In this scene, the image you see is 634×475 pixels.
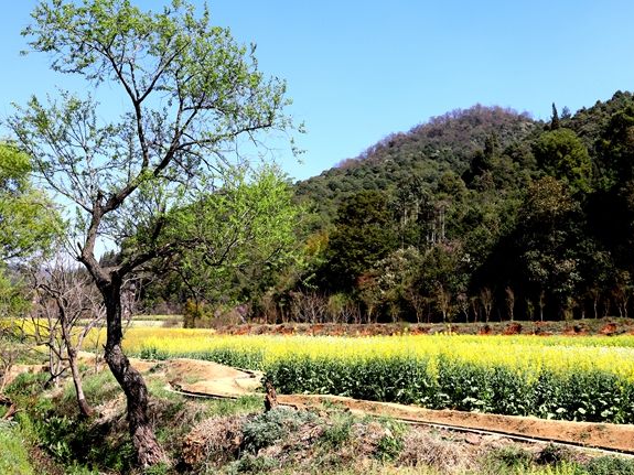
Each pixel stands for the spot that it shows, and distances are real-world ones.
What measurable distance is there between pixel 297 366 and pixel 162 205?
6.32 meters

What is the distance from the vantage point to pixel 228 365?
69.8ft

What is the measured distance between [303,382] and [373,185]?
2425 inches

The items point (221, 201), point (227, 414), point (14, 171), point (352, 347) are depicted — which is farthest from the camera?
point (14, 171)

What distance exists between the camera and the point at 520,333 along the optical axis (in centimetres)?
2956

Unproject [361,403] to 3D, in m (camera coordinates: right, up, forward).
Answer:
(0.96, -3.61, 12.81)

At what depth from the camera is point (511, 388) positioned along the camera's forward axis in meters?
11.2

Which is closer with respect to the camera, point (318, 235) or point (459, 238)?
point (459, 238)

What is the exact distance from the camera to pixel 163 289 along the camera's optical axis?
43.6ft

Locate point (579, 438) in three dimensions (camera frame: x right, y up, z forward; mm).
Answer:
(4041, -3090, 9046)

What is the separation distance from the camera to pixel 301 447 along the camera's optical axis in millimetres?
9701

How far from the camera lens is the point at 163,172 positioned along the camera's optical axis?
37.8 ft

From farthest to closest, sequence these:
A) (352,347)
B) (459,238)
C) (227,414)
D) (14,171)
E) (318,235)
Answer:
1. (318,235)
2. (459,238)
3. (14,171)
4. (352,347)
5. (227,414)

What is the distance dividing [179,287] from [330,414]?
3924mm

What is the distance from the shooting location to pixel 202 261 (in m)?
10.8

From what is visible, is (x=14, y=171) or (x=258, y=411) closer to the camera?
(x=258, y=411)

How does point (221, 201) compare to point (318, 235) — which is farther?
point (318, 235)

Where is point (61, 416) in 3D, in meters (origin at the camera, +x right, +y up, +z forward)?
(-7.07, -4.94, 16.47)

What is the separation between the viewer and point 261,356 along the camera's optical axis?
20.3 m

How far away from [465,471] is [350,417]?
2593 mm

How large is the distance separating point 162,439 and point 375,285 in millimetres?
34350

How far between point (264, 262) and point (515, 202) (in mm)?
34410

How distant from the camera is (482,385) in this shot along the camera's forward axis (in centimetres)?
1168
